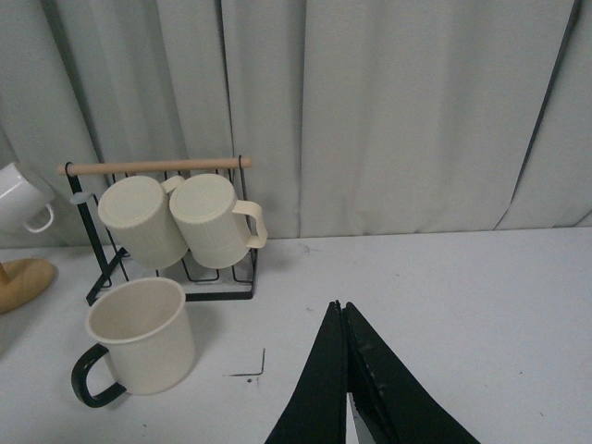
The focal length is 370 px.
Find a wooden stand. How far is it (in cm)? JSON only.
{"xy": [25, 277], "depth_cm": 54.0}
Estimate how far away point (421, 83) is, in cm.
48.4
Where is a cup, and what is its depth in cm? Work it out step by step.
Pixel: (139, 323)
Edges: (115, 289), (142, 394)
Apparent span = sqrt((142 - 115)^2 + (394 - 289)^2) = 108 px
Physical span ≈ 11.2 cm
Distance = focal length * physical span / apparent span = 370 * 11.2 / 108 = 38.4 cm
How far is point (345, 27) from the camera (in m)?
0.436
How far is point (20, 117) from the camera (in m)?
0.486
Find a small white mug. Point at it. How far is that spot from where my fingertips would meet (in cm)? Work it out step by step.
Where the fingertips would meet: pixel (325, 309), depth ≈ 10.0 cm
Small white mug: pixel (208, 212), depth ≈ 40.4 cm
Ahead = object depth - fingertip depth = 40.4 - 10.0 = 30.4 cm
Right of the fingertips ≈ -10.4 cm
Down from the fingertips ≈ -3.8 cm
Distance = sqrt(ahead^2 + right^2 + down^2) = sqrt(30.4^2 + (-10.4)^2 + (-3.8)^2) = 32.4 cm
